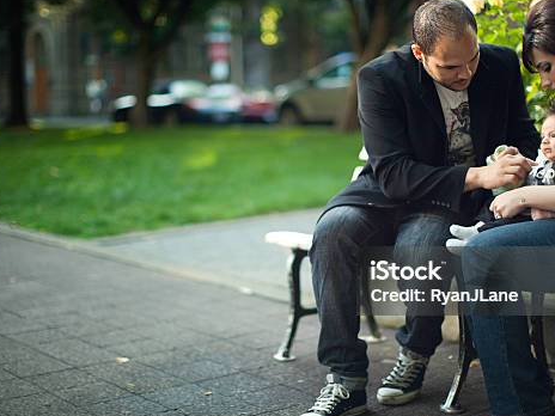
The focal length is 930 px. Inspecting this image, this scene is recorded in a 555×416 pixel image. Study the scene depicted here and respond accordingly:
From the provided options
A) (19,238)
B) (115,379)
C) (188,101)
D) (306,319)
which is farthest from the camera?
(188,101)

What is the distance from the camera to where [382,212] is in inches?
152

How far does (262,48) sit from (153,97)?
22222mm

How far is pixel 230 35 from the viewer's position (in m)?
44.0

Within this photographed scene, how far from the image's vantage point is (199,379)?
425cm

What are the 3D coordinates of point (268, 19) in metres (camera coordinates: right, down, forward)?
(-0.47, -9.82, 48.39)

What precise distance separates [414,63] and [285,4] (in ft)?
138

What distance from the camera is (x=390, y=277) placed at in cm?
382

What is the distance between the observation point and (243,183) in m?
12.0

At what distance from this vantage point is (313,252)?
3.78 m

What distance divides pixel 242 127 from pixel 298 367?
22.7 metres

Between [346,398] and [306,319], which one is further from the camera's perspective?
[306,319]

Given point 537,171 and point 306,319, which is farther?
point 306,319

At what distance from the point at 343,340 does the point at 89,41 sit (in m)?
42.9

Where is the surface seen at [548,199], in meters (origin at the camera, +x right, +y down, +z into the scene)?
(0.95, -0.03, 3.24)

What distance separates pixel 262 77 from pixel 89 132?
1214 inches

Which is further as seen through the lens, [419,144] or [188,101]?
[188,101]

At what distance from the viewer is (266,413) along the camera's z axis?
3.78 meters

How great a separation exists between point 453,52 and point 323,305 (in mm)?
1111

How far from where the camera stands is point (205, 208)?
1000cm

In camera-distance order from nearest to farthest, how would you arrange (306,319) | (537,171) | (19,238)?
(537,171) → (306,319) → (19,238)

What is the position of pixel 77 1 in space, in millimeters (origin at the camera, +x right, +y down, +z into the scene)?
(-5803, -5977, 26970)

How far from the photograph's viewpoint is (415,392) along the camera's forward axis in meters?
3.89
